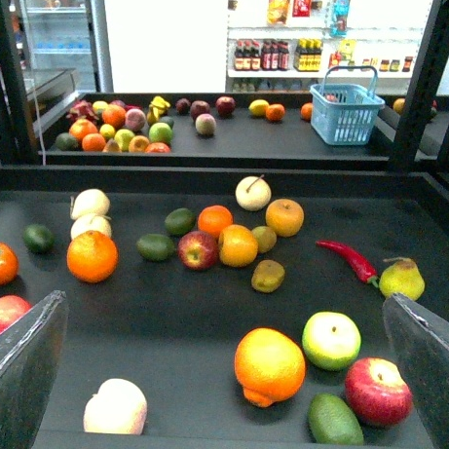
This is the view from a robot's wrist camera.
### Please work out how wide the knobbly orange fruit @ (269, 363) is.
About 9.5 centimeters.

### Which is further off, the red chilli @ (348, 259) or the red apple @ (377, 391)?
The red chilli.

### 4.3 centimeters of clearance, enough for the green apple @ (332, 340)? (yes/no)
No.

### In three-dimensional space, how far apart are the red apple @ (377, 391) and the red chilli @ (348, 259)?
About 34.9 centimeters.

